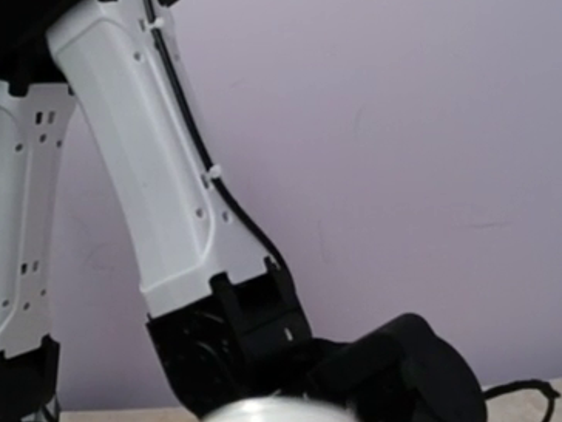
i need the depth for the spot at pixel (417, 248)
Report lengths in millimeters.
875 mm

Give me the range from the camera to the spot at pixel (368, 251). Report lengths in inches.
33.9 in

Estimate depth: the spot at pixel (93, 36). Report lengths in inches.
16.3 in

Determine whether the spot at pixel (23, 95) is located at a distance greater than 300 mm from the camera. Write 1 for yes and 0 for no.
1

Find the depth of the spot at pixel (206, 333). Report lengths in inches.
15.7 in

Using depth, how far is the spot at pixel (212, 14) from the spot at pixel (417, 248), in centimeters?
34.0 cm

